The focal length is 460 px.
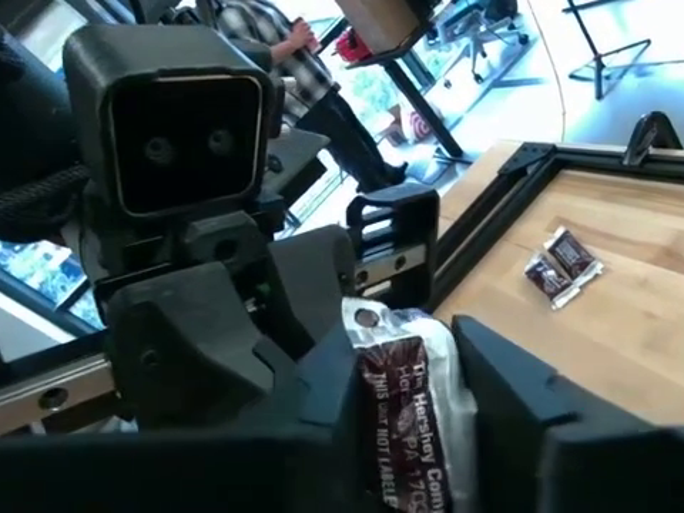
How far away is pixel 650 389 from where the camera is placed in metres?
0.334

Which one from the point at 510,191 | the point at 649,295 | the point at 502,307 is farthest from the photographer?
the point at 510,191

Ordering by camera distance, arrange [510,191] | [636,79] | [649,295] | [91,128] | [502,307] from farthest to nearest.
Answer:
[636,79], [510,191], [502,307], [649,295], [91,128]

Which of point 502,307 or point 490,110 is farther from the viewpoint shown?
point 490,110

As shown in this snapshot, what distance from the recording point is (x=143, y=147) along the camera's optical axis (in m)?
0.133

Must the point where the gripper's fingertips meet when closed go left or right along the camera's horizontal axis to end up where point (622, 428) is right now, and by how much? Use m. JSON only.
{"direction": "right", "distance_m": 0.017}

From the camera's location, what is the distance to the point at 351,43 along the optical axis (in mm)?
2493

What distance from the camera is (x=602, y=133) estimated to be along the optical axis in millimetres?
2026

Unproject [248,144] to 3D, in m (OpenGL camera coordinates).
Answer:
(-0.030, 0.036, -0.153)

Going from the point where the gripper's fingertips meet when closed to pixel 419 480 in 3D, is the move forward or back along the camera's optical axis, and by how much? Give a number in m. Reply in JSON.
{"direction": "back", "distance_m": 0.028}

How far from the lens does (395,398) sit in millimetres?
82

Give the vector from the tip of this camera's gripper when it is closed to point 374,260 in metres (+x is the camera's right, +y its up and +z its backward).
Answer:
(-0.006, 0.017, -0.070)

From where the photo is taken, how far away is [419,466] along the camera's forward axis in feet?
0.265

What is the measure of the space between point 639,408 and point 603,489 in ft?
1.175

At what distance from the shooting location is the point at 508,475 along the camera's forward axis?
0.236 ft

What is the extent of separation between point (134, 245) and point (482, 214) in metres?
0.545

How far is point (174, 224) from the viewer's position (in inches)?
5.91

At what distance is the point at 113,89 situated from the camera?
4.69 inches

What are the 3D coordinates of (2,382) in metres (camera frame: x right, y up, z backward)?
(-0.086, -0.032, -0.122)

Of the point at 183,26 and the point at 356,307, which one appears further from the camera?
the point at 183,26

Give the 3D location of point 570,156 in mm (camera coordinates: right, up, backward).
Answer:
(292, 128, -567)

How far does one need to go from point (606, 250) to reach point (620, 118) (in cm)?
195.5

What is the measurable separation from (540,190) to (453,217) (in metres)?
0.138

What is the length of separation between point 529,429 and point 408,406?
0.023 m

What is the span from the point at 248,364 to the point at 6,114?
130 mm

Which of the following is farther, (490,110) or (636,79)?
(490,110)

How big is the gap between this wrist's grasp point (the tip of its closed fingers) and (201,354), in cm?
5.3
